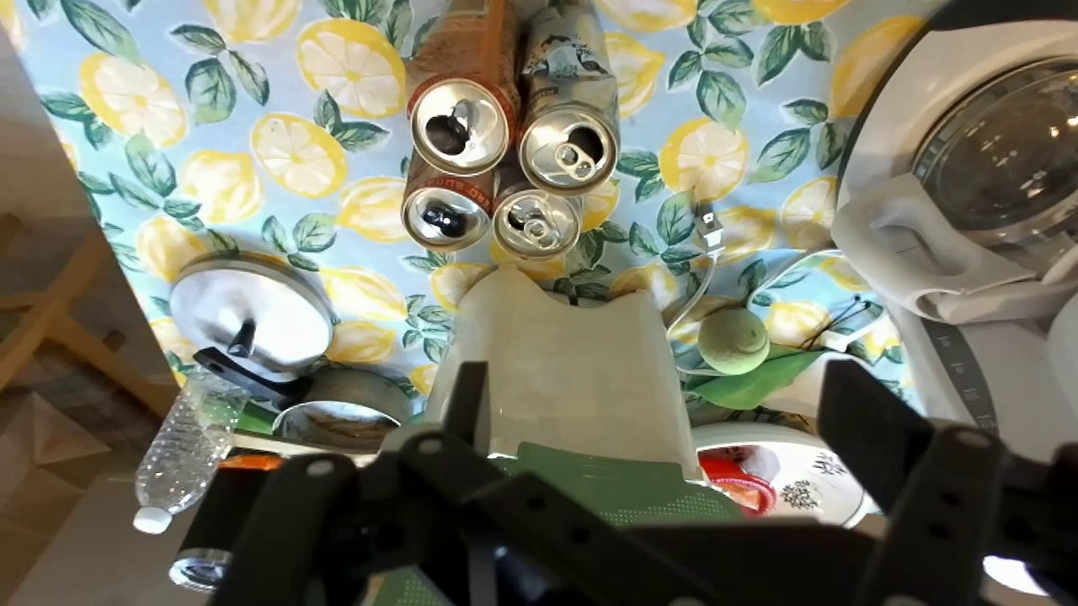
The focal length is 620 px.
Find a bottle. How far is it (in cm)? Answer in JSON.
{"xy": [192, 440], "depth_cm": 64.1}
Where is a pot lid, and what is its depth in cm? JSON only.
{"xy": [248, 308], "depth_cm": 61.8}
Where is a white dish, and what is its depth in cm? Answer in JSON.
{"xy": [787, 457], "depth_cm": 76.1}
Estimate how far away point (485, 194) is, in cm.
36.7
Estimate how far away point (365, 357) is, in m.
0.70
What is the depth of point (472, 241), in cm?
39.9
